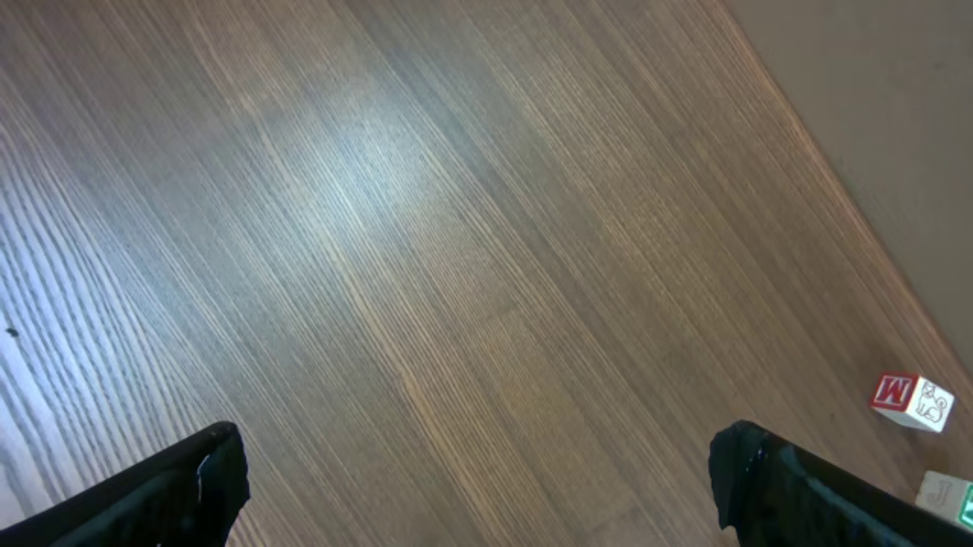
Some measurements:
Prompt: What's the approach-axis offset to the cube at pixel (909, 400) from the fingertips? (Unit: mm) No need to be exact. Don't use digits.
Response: two hundred three millimetres

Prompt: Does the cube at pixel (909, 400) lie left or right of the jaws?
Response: right

